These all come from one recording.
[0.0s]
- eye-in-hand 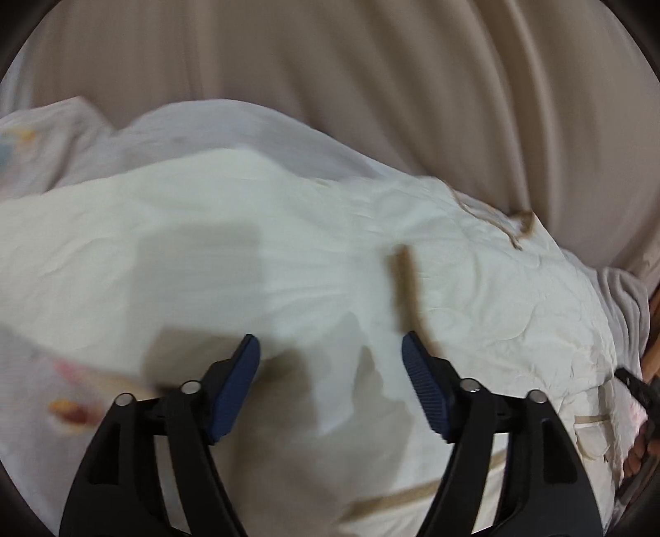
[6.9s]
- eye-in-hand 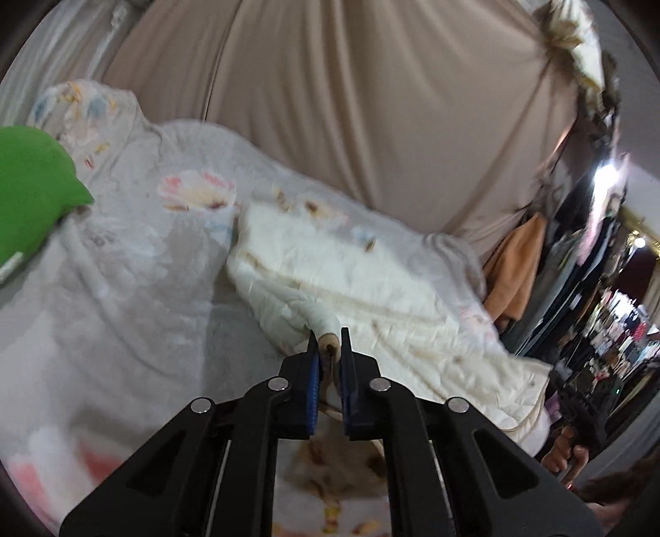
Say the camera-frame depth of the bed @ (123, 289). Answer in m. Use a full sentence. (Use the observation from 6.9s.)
The bed @ (123, 289) sits 0.23 meters from the camera.
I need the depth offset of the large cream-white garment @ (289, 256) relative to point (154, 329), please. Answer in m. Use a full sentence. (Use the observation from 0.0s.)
The large cream-white garment @ (289, 256) is more remote from the camera than point (154, 329) by 0.07 meters.
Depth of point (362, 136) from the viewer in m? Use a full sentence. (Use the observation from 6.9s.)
Relative to the camera, point (362, 136) sits at a depth of 0.69 meters.
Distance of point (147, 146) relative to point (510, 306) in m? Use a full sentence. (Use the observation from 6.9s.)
From point (510, 306) to point (147, 146) it is 1.41 meters.
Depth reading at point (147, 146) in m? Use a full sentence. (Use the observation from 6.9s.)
The camera is separated from point (147, 146) by 0.45 meters.
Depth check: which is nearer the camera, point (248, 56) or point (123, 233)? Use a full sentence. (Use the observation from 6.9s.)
When point (248, 56) and point (123, 233) are compared by distance to the camera, the closer is point (123, 233).
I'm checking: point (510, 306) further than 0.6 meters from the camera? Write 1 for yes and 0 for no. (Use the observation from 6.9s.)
1
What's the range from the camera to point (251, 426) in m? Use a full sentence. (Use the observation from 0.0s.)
The distance from the camera to point (251, 426) is 0.12 meters.
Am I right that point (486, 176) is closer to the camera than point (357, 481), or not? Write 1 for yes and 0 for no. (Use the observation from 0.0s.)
0
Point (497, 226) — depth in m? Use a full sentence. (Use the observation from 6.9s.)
In camera coordinates, point (497, 226) has a depth of 0.94 meters.
